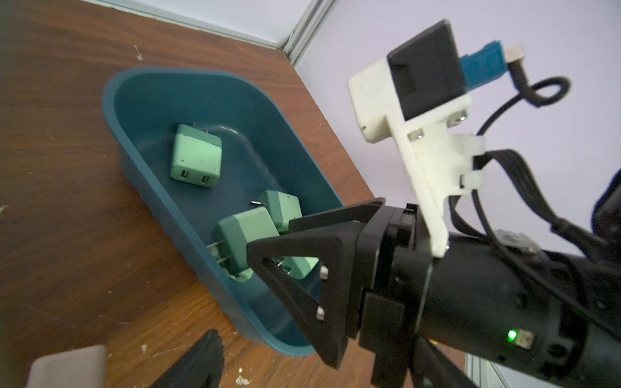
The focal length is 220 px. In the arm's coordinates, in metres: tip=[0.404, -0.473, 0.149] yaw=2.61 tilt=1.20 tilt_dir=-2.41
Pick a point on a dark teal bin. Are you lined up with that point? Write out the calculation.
Dark teal bin: at (154, 99)
Spot straight below the gripper: (216, 355)
Offset right in the picture ≈ -0.110 m
Offset up in the picture ≈ 0.163 m
Picture right, in the arm's axes = (cos(yaw), sin(yaw)) = (cos(2.61), sin(2.61)) = (-0.862, 0.507)
Picture up, in the arm's axes = (-sin(yaw), cos(yaw)) = (-0.507, -0.862)
Move = offset right × picture right + offset up × picture up = -0.110 × (-0.862, 0.507) + 0.163 × (-0.507, -0.862) = (0.012, -0.196) m
Goal = tip + move = (0.404, -0.473) + (0.012, -0.196) = (0.416, -0.669) m
Length of the move = √(0.012² + (-0.196)²) = 0.196 m
Lined up (within 0.02 m)? 0.196 ≥ 0.02, so no
